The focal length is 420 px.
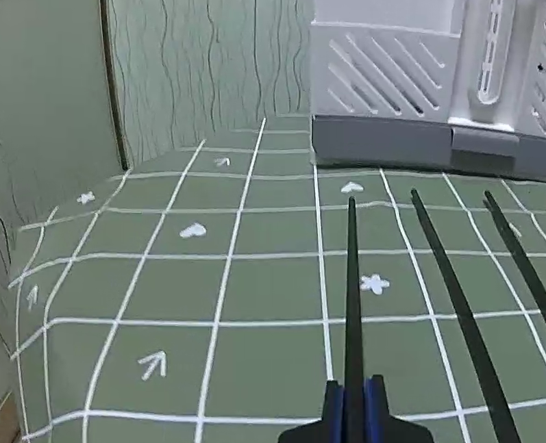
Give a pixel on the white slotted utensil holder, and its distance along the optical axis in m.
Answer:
(454,66), 0.267 m

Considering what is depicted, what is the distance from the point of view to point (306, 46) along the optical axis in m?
0.66

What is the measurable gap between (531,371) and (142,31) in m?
0.81

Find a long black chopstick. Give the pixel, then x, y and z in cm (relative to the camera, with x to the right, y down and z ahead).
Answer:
(353, 285), at (3.8, 3.0, 19.5)

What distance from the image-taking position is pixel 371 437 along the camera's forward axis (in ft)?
0.27

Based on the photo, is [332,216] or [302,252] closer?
[302,252]

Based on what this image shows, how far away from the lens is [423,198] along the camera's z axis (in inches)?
10.68

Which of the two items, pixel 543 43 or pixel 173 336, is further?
pixel 543 43

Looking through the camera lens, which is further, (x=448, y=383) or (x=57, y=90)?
(x=57, y=90)

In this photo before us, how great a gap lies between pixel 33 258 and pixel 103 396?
0.14m

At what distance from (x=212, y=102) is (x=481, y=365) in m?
0.71

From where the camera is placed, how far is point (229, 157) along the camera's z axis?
343 millimetres

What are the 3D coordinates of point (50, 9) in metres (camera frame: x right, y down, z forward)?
(-0.400, -0.379, 0.595)

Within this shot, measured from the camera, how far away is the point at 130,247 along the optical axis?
23.9 centimetres

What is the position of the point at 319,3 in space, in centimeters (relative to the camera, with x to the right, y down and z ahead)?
(2.7, -16.3, 28.3)

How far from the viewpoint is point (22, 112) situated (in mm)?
598

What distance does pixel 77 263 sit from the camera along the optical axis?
229 millimetres

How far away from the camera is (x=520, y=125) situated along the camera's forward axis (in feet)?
0.92

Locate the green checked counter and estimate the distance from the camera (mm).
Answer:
(214,285), 207 mm

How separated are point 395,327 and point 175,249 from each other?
128mm
